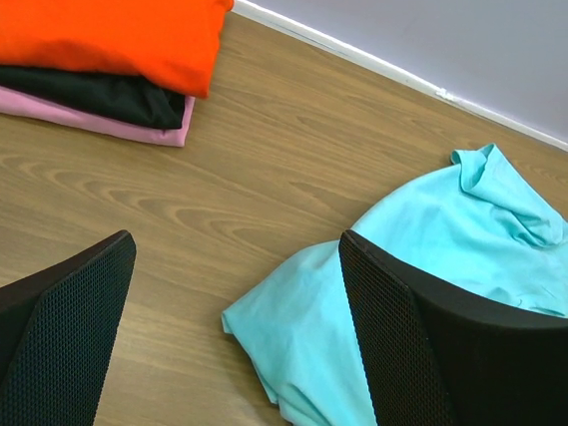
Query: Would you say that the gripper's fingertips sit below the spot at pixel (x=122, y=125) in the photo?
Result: Yes.
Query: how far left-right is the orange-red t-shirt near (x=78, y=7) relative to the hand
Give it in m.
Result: Left by 0.146 m.
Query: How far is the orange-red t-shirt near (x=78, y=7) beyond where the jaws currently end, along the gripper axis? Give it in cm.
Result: 26.3 cm.
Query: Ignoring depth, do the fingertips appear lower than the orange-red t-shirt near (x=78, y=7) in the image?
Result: Yes.
